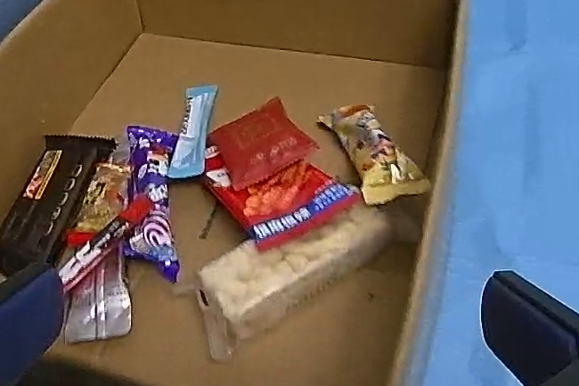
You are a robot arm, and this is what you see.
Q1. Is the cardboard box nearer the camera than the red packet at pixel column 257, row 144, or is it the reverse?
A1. red packet

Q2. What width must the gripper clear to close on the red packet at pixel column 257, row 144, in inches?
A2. 2.0

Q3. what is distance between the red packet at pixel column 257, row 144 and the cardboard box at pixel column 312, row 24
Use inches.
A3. 5.6

